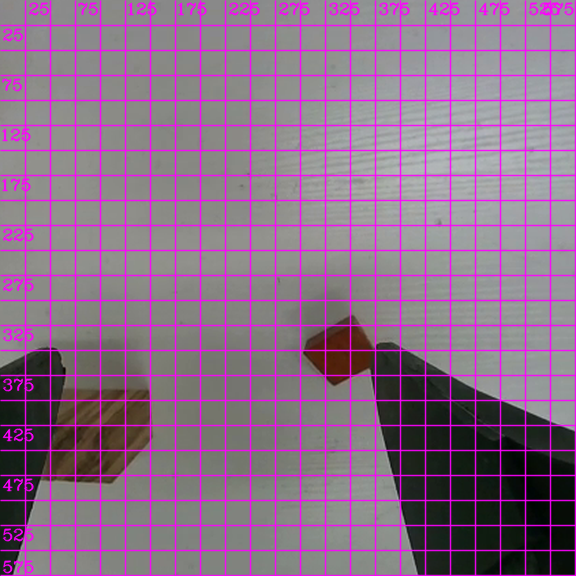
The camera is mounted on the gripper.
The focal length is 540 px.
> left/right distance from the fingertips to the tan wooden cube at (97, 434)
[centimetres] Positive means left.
6.0
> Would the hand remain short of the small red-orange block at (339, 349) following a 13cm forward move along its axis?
no
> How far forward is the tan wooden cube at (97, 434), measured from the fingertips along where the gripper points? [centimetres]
3.0
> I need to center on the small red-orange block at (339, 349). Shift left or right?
right
